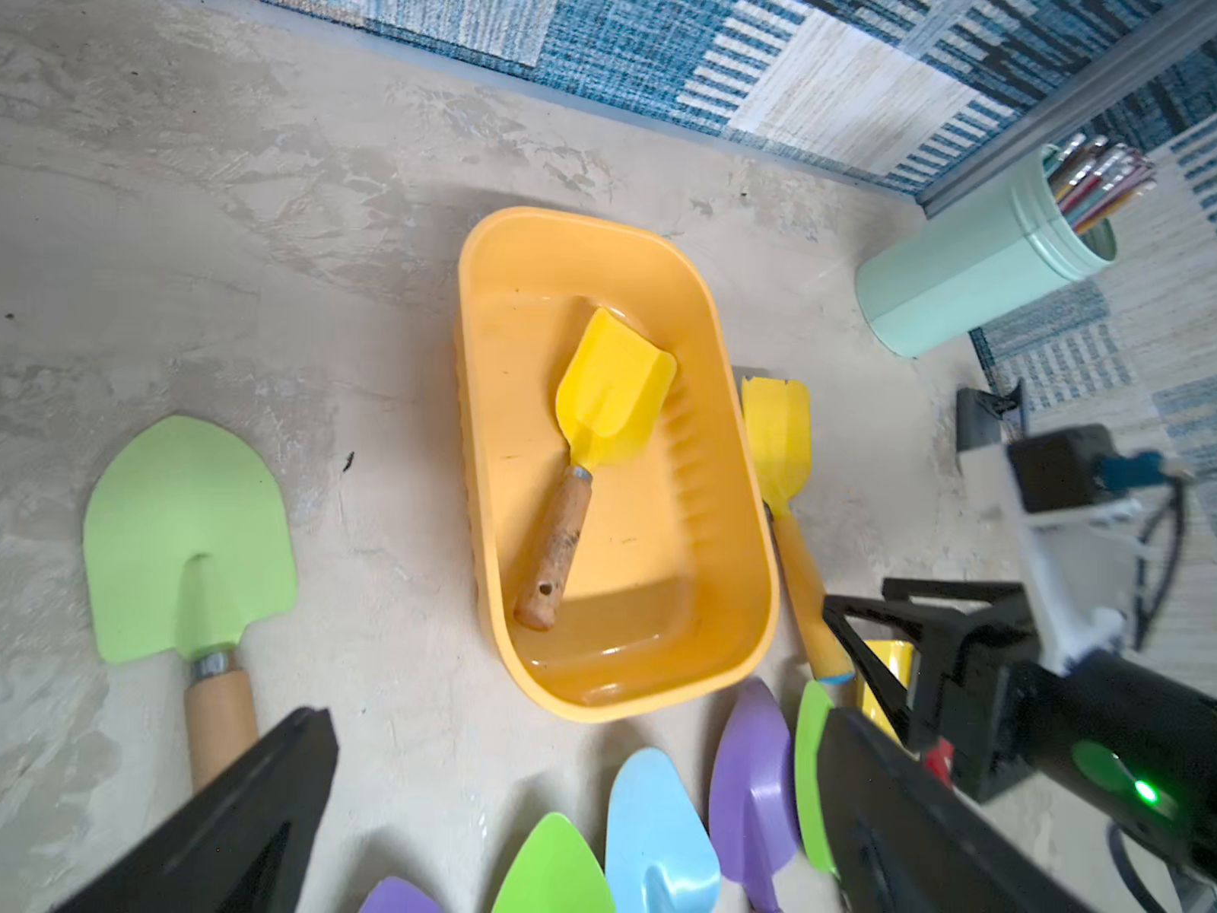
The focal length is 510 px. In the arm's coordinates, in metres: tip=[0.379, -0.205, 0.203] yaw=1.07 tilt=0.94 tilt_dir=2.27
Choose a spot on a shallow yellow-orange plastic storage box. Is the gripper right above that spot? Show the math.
Shallow yellow-orange plastic storage box: pixel (666, 616)
Spot straight below the gripper: (413, 692)
Offset right in the image ≈ 0.146 m
Offset up in the image ≈ 0.035 m
Image right, in the arm's axes = (cos(yaw), sin(yaw)) = (cos(1.07), sin(1.07)) = (0.480, 0.877)
Image up, in the arm's axes = (-sin(yaw), cos(yaw)) = (-0.877, 0.480)
Move = offset right × image right + offset up × image up = 0.146 × (0.480, 0.877) + 0.035 × (-0.877, 0.480) = (0.039, 0.145) m
New position = tip + move = (0.379, -0.205) + (0.039, 0.145) = (0.418, -0.060) m
Length of the move = √(0.039² + 0.145²) = 0.150 m
Lined up (within 0.02 m)? 0.150 ≥ 0.02, so no
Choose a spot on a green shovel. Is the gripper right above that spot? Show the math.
Green shovel: pixel (185, 540)
Spot straight below the gripper: (413, 692)
Offset right in the image ≈ -0.104 m
Offset up in the image ≈ 0.059 m
Image right, in the arm's axes = (cos(yaw), sin(yaw)) = (cos(1.07), sin(1.07)) = (0.480, 0.877)
Image up, in the arm's axes = (-sin(yaw), cos(yaw)) = (-0.877, 0.480)
Move = offset right × image right + offset up × image up = -0.104 × (0.480, 0.877) + 0.059 × (-0.877, 0.480) = (-0.102, -0.063) m
New position = tip + move = (0.379, -0.205) + (-0.102, -0.063) = (0.277, -0.268) m
Length of the move = √((-0.102)² + (-0.063)²) = 0.120 m
Lined up (within 0.02 m)? 0.120 ≥ 0.02, so no
